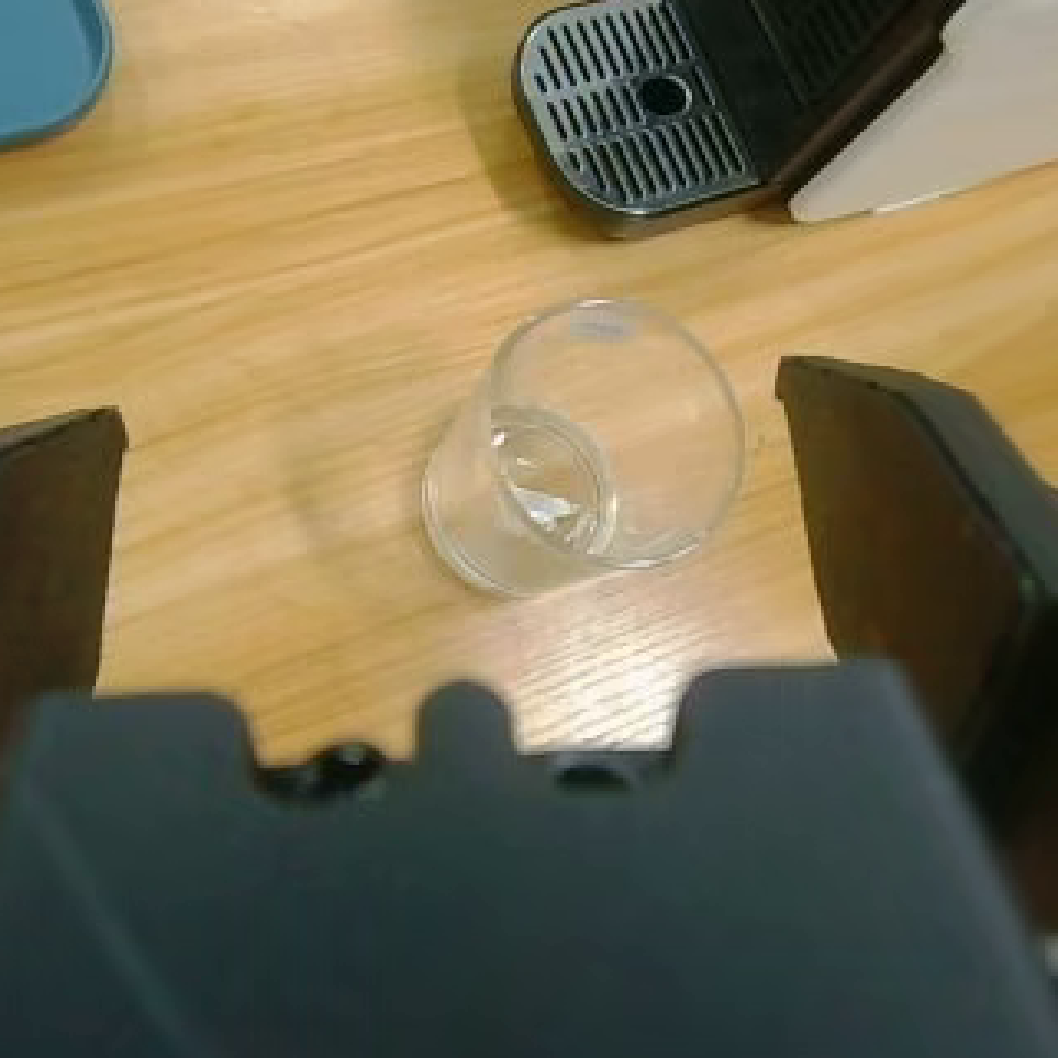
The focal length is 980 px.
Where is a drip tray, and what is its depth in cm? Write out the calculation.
Pixel: (614, 77)
Endpoints: (576, 8), (679, 222)
Span in the image = √((679 - 576)² + (222 - 8)²) = 237 px
Physical span ≈ 8.5 cm
Depth = focal length · physical span / span in the image = 980 · 8.5 / 237 = 35.1 cm
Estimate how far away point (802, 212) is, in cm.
36.4
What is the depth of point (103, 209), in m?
0.315
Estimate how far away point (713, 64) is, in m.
0.348
